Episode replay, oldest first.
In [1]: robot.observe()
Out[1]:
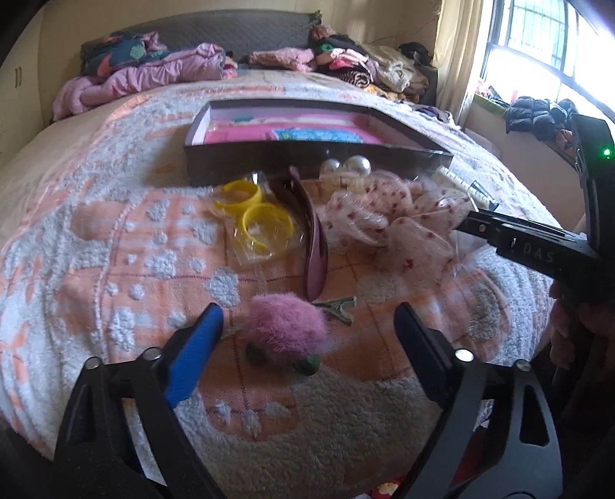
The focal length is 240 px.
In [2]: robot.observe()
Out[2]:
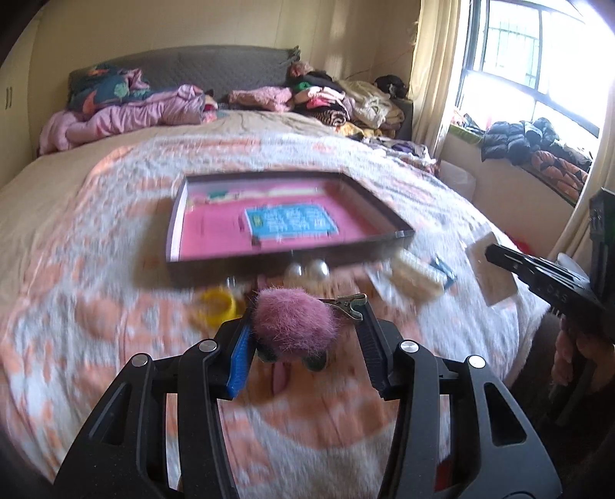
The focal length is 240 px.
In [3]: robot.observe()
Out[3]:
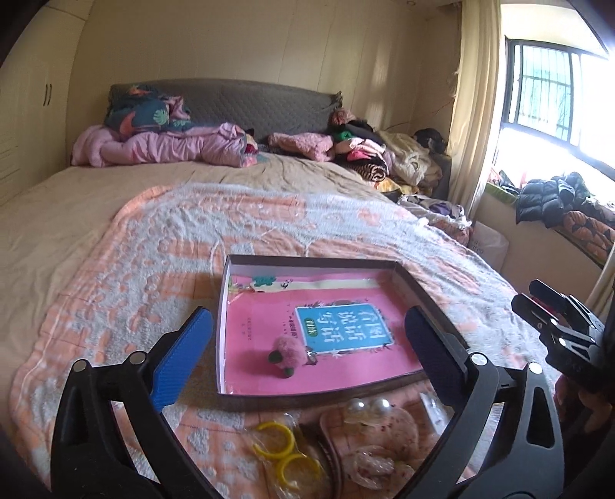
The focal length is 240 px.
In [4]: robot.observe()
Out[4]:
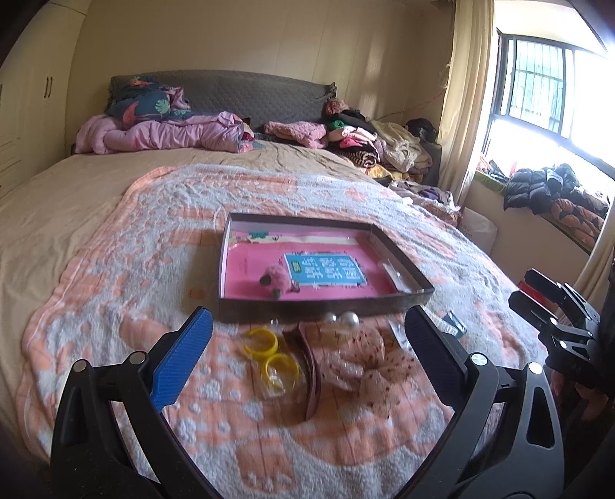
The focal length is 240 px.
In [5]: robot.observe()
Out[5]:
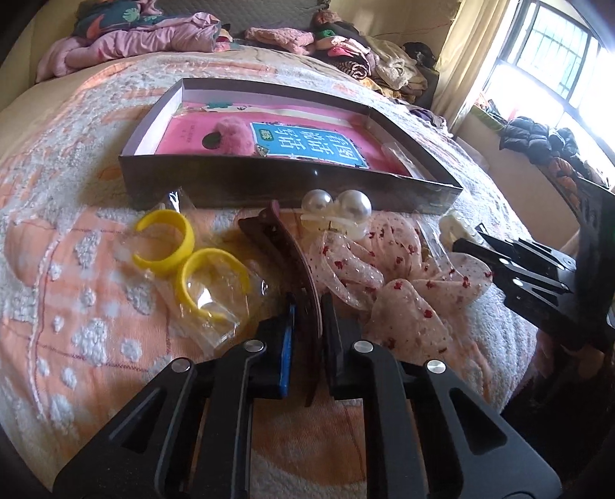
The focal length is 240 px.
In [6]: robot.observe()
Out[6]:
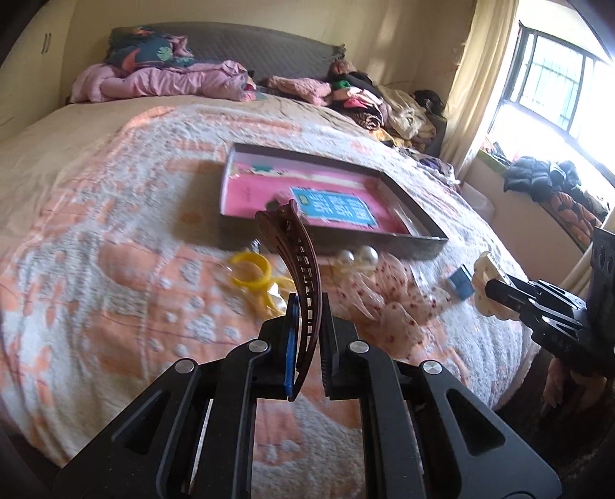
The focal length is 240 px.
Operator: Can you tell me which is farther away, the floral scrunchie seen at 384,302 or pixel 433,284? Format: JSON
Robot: {"estimate": "pixel 433,284"}
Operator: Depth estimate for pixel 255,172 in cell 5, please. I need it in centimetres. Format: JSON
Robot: {"estimate_cm": 13.2}
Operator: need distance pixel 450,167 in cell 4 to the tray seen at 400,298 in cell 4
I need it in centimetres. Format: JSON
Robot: {"estimate_cm": 184.2}
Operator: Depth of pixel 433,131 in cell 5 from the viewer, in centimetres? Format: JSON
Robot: {"estimate_cm": 58.3}
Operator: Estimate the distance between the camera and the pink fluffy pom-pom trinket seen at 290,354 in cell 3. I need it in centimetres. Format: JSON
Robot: {"estimate_cm": 21.4}
